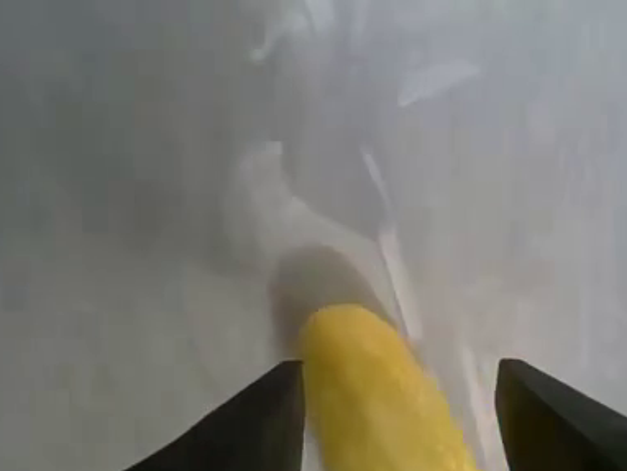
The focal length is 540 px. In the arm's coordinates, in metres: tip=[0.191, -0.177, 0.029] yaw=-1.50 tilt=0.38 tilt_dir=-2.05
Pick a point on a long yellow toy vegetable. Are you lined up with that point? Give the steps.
Long yellow toy vegetable: at (398, 438)
Spot straight below the gripper: (371, 337)
Gap right in the picture ≈ 0.000 m
Gap up in the picture ≈ -0.015 m
Picture right, in the arm's axes = (cos(yaw), sin(yaw)) = (cos(-1.50), sin(-1.50)) = (0.071, -0.997)
Picture up, in the arm's axes = (-sin(yaw), cos(yaw)) = (0.997, 0.071)
Move = gap right × picture right + gap up × picture up = 0.000 × (0.071, -0.997) + (-0.015) × (0.997, 0.071) = (-0.015, -0.001) m
Goal = tip + move = (0.191, -0.177) + (-0.015, -0.001) = (0.176, -0.178) m
Distance to move = √((-0.015)² + (-0.001)²) = 0.015 m
Lined up (within 0.02 m)? 0.015 < 0.02, so yes
